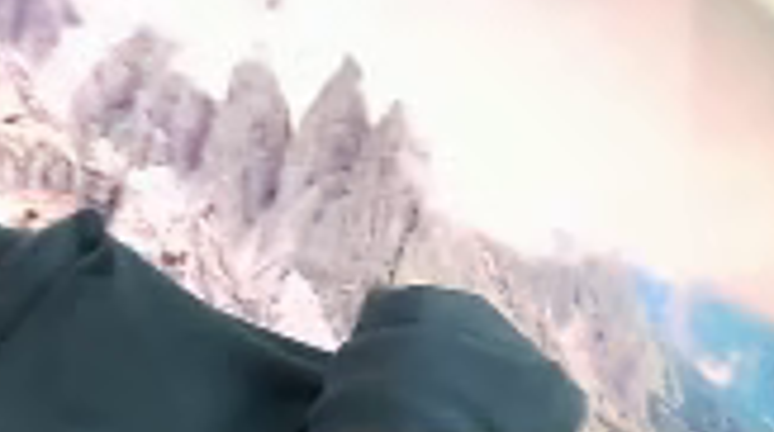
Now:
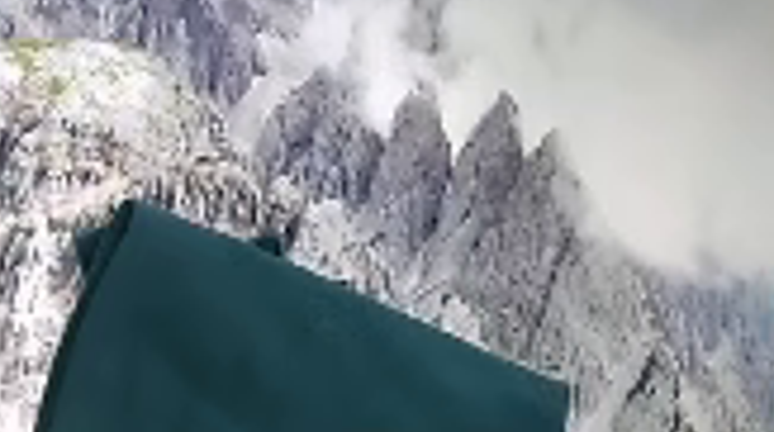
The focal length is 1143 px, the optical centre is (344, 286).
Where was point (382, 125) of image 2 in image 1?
[214, 87]
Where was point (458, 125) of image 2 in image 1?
[298, 90]
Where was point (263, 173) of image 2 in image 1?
[79, 136]
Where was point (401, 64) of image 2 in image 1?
[235, 20]
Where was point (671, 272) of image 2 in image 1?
[524, 249]
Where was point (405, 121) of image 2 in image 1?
[240, 83]
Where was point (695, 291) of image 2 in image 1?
[548, 268]
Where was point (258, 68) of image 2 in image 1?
[72, 18]
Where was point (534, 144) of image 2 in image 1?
[381, 112]
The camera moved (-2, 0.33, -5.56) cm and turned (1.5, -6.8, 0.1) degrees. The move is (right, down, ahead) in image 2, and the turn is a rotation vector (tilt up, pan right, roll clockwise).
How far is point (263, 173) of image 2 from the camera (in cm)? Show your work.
Match in image 1: (79, 136)
Lens distortion: small
Without the rotation = (79, 136) rotated by (-1.5, 6.8, -0.1) degrees = (219, 169)
Shift in x = 219 - 263 = -44 px
Pixels from centre = 219 - 344 = -125 px
Depth = (focal length * move right - pixels from centre * move ahead) / shift = (1143 * (-2) - (-125) * (-5.56)) / (-44) = (-2286 - 695) / (-44) = -2981 / (-44) = 67.8 cm
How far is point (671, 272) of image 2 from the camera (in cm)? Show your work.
Match in image 1: (524, 249)
Lens distortion: small
Without the rotation = (524, 249) rotated by (-1.5, 6.8, -0.1) degrees = (666, 278)
Shift in y = 278 - 272 = 6 px, too small to triangulate
Estimated depth: about 89.8 cm
